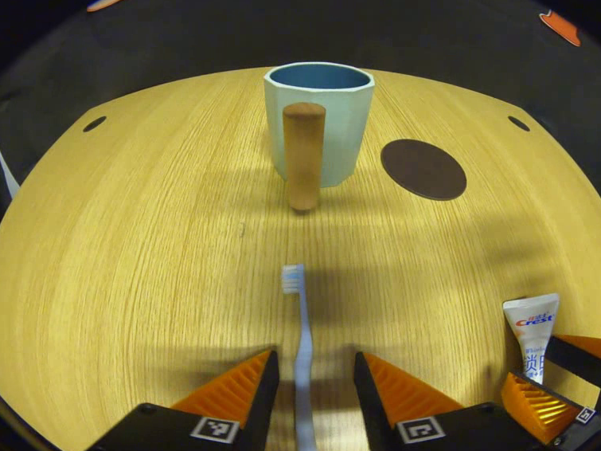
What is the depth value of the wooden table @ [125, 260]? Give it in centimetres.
17.9 centimetres
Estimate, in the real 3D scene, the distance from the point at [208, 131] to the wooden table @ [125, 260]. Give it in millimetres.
189 millimetres
